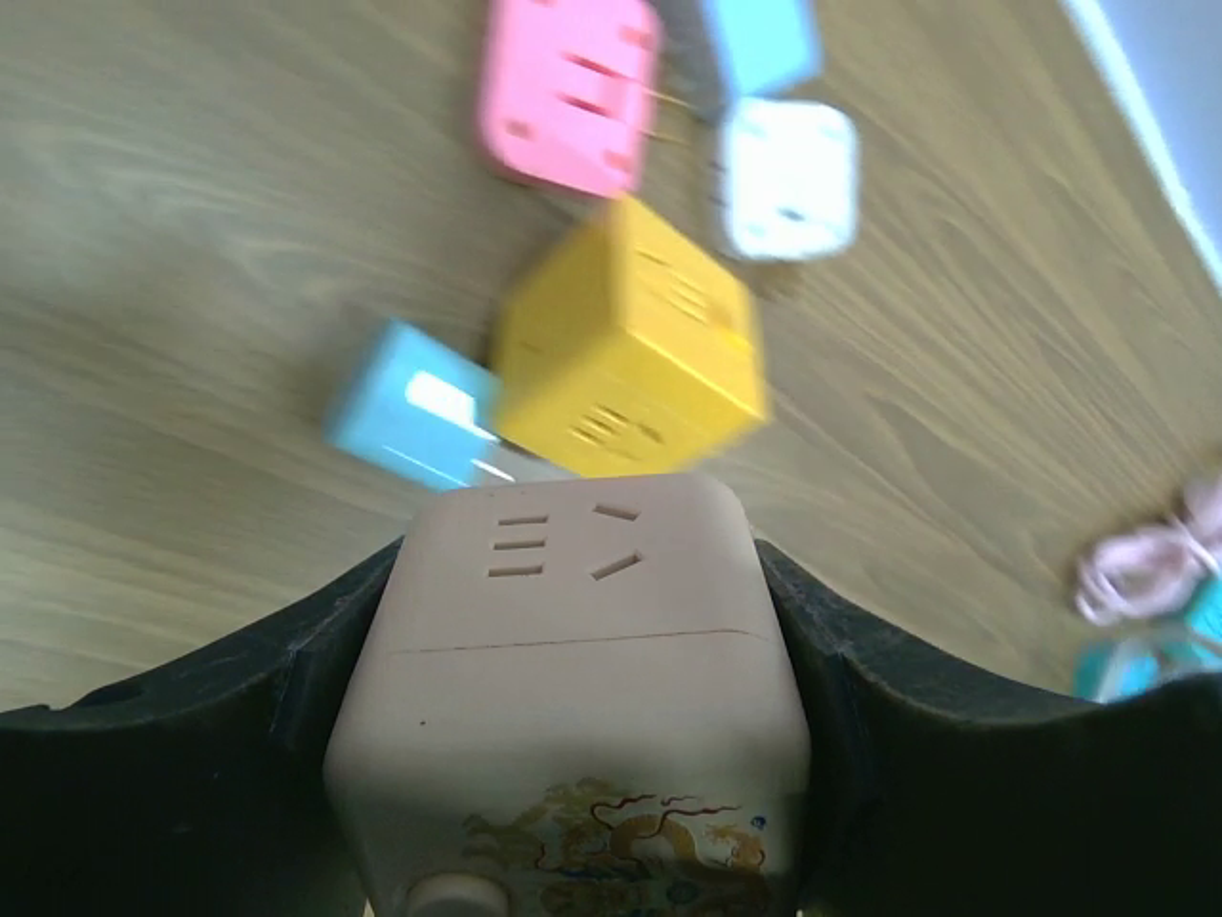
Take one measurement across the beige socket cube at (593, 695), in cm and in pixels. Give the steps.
True size ≈ 5.1 cm
Endpoints: (346, 695), (797, 695)
Apparent size = 797 − 346 = 451 px
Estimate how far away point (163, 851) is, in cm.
6.2
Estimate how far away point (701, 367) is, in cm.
20.4
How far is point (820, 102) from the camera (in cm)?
31.0
